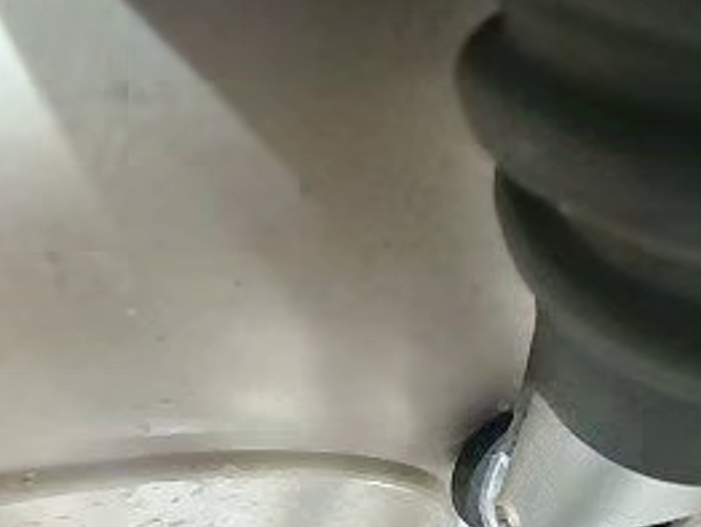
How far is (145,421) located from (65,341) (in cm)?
1.3

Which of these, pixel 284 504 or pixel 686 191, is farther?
pixel 284 504

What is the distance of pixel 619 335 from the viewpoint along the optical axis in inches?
2.78

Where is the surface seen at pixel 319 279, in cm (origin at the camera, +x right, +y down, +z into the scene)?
(-0.3, 0.2, 9.3)

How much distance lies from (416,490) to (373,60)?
65 millimetres

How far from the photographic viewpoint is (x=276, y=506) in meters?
0.114

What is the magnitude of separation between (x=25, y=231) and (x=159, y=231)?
0.041ft

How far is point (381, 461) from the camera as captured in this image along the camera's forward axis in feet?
0.362

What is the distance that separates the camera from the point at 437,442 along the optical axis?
0.113m

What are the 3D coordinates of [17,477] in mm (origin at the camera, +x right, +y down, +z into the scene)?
(-39, 24, 93)

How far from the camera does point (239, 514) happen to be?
11.3 centimetres

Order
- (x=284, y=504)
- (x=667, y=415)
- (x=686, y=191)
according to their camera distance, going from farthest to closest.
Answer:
(x=284, y=504) > (x=667, y=415) > (x=686, y=191)

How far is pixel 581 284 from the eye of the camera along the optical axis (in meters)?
0.072

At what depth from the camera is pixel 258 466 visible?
10.2 cm

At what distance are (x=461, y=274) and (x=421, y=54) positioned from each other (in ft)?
0.081

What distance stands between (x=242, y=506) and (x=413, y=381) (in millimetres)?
31

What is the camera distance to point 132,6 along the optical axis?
7.8cm

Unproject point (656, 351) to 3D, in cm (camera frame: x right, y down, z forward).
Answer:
(2.5, 0.7, 6.9)

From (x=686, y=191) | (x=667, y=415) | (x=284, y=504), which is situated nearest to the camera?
(x=686, y=191)

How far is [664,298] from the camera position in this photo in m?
0.067

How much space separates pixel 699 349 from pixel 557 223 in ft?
0.051

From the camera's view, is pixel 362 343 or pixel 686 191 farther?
pixel 362 343
